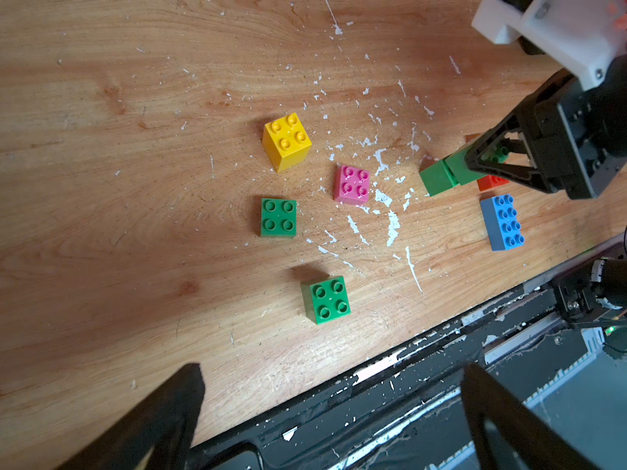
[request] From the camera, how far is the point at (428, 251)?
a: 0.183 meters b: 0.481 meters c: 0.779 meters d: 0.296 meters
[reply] d
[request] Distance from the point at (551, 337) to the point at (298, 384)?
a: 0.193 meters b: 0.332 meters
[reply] b
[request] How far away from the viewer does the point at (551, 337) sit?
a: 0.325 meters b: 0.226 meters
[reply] a
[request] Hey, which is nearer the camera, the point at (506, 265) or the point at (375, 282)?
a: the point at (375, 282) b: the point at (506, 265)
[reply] a
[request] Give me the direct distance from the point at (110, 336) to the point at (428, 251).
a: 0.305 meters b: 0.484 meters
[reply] a
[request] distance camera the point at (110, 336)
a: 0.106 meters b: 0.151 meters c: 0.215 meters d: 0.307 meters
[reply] c
